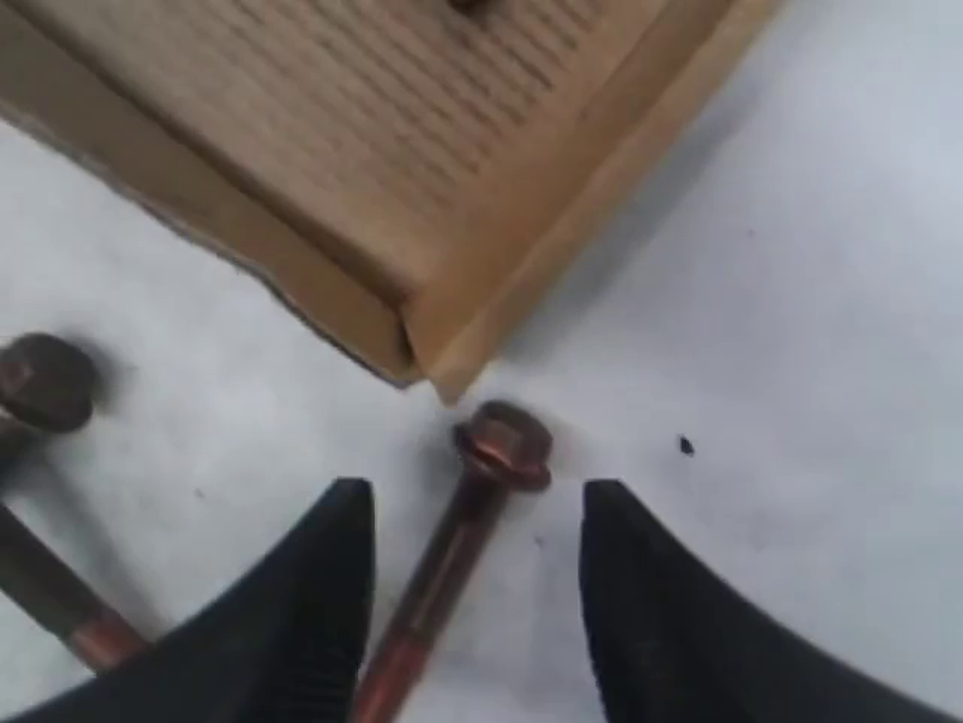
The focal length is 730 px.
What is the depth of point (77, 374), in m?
0.14
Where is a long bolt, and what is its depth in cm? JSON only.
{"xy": [503, 445], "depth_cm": 13.9}
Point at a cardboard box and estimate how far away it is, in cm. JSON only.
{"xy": [407, 161], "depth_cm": 14.3}
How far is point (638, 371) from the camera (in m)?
0.15
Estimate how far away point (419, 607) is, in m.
0.15
